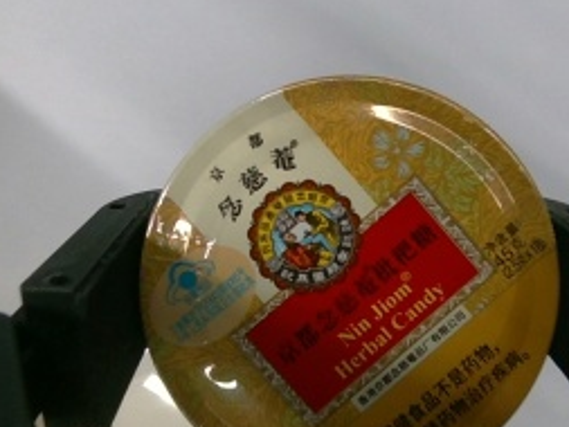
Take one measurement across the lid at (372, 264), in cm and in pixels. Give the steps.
Physical size ≈ 6.8 cm
Edge pixels: (142, 264), (556, 264)
Size in the image = 556 − 142 = 414 px
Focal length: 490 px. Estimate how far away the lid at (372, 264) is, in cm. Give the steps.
Distance = focal length × physical size ÷ size in the image = 490 × 6.8 ÷ 414 = 8.0 cm
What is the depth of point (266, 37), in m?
0.206
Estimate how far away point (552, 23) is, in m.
0.202
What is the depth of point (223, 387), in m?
0.081
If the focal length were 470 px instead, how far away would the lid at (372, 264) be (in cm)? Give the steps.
Distance = focal length × physical size ÷ size in the image = 470 × 6.8 ÷ 414 = 7.7 cm
